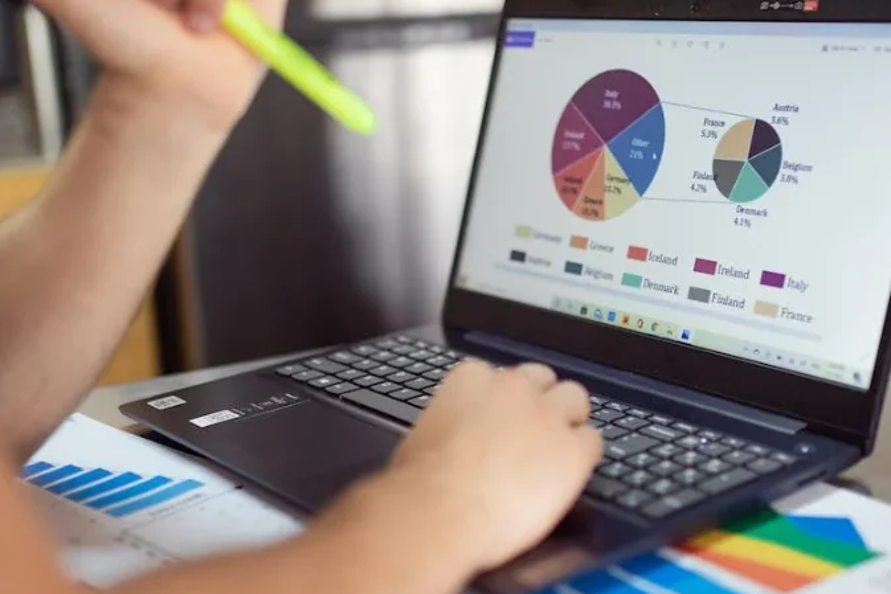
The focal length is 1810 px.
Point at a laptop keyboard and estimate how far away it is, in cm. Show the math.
Position in the image: (629, 431)
Opposite edges: (280, 368), (792, 463)
Apparent size = √((792 - 280)² + (463 - 368)²) = 521 px
Real size ≈ 25.6 cm
Depth = focal length × real size / apparent size = 1810 × 25.6 / 521 = 88.9 cm
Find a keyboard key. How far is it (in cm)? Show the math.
Position in the image: (383, 405)
Opposite edges: (342, 396), (417, 416)
Apparent size = √((417 - 342)² + (416 - 396)²) = 78 px
Real size ≈ 4.2 cm
Depth = focal length × real size / apparent size = 1810 × 4.2 / 78 = 97.5 cm
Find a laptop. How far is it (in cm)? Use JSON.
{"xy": [652, 265], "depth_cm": 100.0}
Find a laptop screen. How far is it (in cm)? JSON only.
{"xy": [707, 181], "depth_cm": 97.4}
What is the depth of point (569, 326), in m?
1.039
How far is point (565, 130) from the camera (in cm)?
105.7
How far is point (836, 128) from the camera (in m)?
0.920
